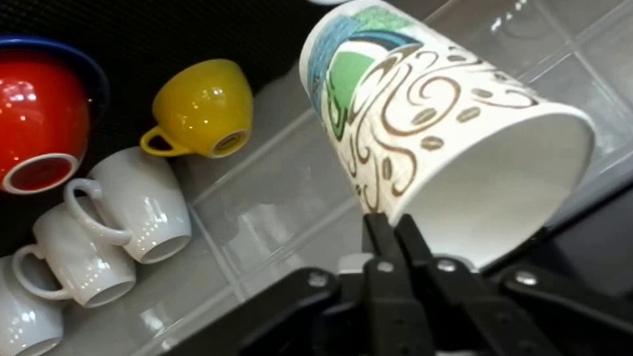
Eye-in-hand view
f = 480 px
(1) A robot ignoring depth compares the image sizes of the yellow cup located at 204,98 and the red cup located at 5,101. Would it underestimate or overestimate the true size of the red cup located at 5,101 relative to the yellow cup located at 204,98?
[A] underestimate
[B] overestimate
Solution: B
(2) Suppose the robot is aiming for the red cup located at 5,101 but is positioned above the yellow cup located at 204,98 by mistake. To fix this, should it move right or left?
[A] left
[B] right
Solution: A
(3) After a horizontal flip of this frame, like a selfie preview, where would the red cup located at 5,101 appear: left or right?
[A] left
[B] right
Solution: B
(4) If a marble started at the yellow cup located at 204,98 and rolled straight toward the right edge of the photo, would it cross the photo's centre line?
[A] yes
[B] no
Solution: A
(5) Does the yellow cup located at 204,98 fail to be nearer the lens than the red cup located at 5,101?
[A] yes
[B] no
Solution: A
